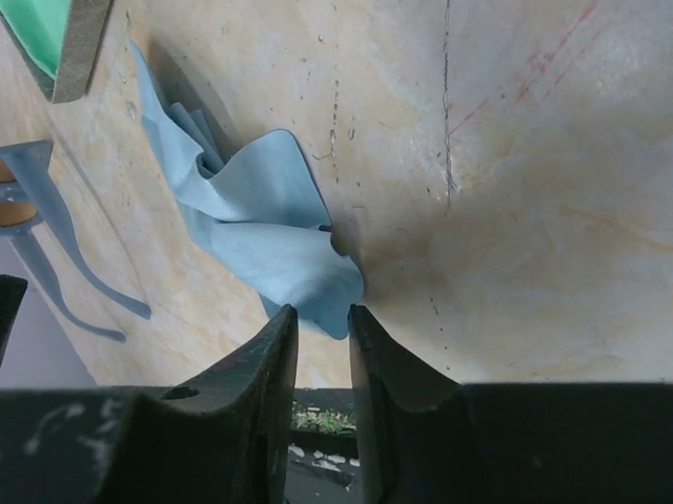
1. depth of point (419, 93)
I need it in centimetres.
Around 10.7 centimetres
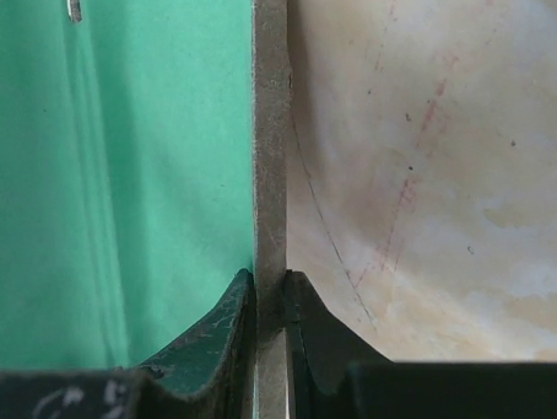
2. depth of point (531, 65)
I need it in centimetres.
Around 9.5 centimetres
